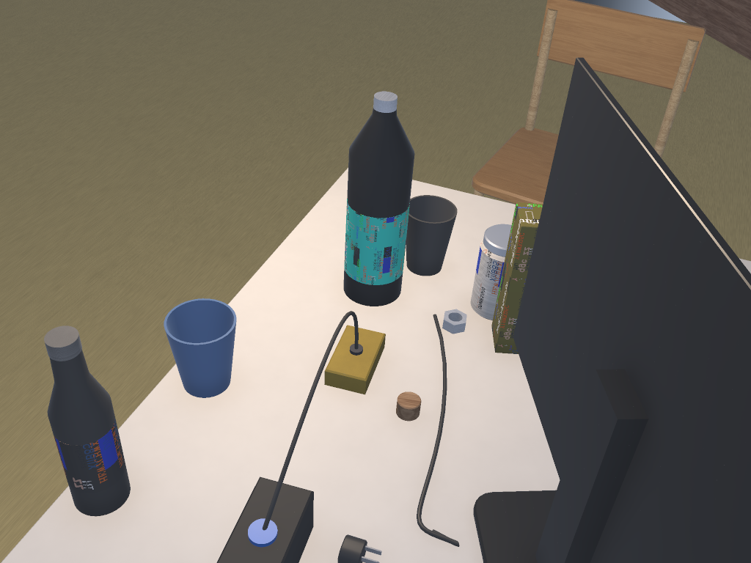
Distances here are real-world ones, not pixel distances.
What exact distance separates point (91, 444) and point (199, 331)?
250 mm

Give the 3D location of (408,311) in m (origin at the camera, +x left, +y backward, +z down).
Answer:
(-0.049, -1.115, 0.045)

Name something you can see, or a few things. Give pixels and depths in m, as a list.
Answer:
- bottle (378, 206): 1.014 m

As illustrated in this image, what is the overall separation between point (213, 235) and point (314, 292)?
150.6cm

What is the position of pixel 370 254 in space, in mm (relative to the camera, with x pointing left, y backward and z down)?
(7, -1063, -38)

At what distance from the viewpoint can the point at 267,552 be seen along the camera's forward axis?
28.24 inches

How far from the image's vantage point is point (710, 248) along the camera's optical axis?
50.2 cm

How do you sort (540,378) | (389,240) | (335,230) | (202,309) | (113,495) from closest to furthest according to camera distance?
(113,495), (540,378), (202,309), (389,240), (335,230)

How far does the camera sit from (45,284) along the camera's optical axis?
2308mm

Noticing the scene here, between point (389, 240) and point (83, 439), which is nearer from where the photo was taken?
point (83, 439)

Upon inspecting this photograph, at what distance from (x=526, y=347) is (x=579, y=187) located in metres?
0.247

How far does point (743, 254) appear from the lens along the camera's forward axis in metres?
2.659

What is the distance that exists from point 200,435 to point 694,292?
1.982 feet

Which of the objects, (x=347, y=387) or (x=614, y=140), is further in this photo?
(x=347, y=387)

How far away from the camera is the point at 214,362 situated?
3.002 ft

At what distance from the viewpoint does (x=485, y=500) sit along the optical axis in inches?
33.28

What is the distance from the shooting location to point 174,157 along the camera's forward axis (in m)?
2.974

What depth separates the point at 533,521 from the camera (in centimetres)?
82.7
